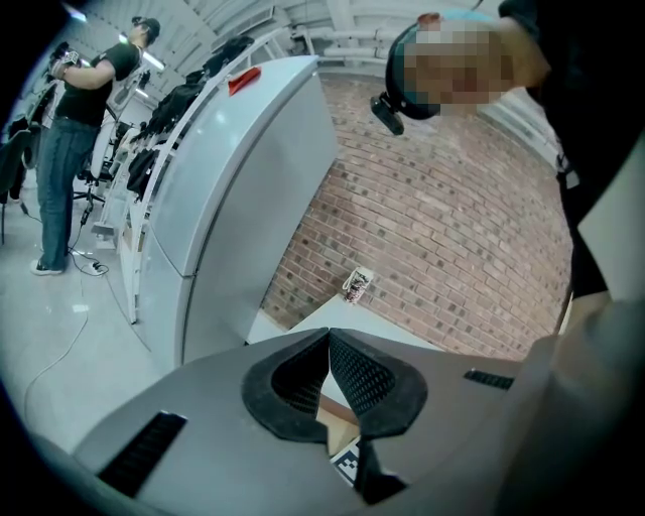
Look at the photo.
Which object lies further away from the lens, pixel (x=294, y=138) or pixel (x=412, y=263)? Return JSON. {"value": "pixel (x=412, y=263)"}
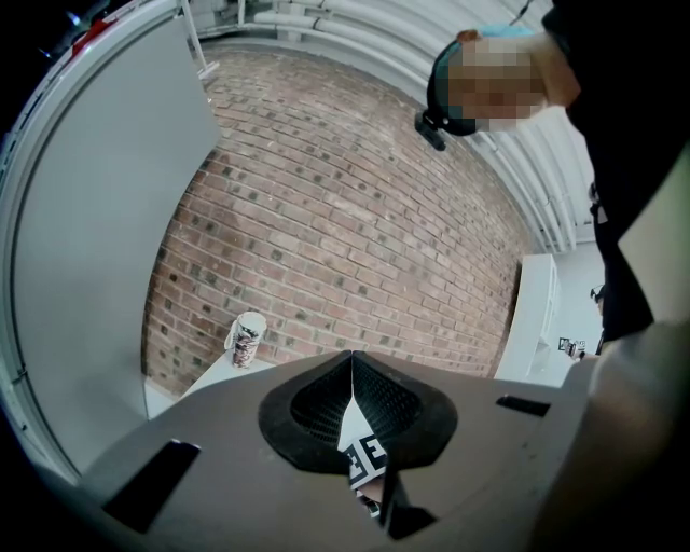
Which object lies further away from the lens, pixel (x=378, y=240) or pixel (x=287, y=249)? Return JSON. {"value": "pixel (x=378, y=240)"}
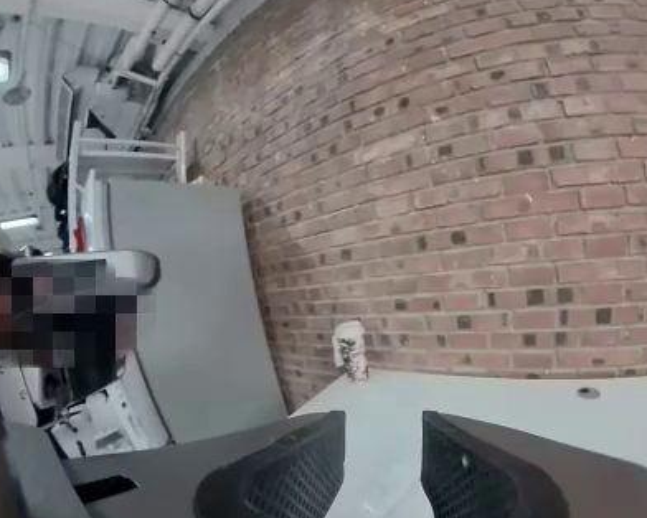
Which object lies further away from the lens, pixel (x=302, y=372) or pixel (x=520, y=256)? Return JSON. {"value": "pixel (x=302, y=372)"}
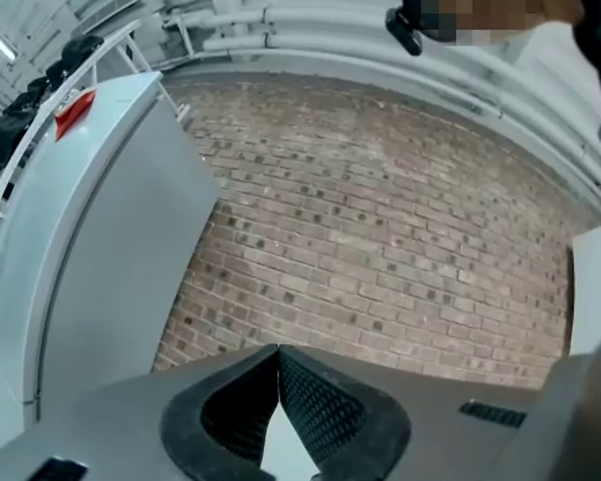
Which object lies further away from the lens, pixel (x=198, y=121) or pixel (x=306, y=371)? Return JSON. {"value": "pixel (x=198, y=121)"}
